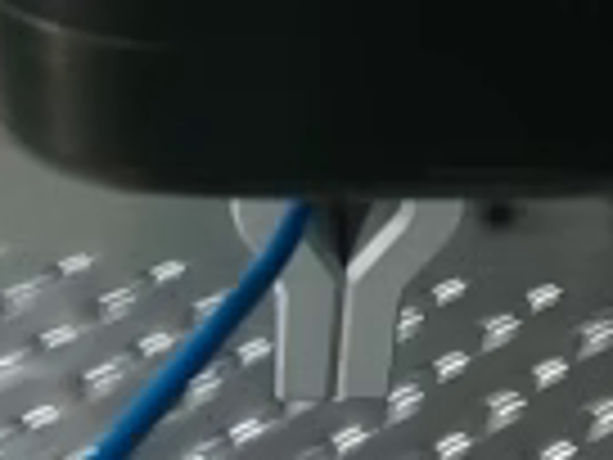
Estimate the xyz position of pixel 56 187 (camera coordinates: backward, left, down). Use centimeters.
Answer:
(-30.5, 5.6, -1.0)

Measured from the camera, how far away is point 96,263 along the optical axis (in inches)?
11.42

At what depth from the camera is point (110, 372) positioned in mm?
269

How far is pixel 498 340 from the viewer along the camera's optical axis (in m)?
0.283

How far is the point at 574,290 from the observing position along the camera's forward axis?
0.292 m

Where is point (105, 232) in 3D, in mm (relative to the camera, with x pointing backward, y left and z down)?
(-296, 44, 0)

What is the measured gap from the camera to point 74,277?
0.287m

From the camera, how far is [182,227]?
0.979ft

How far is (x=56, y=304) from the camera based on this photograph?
281 mm

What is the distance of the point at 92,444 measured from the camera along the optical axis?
257mm

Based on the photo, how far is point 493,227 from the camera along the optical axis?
0.304 meters
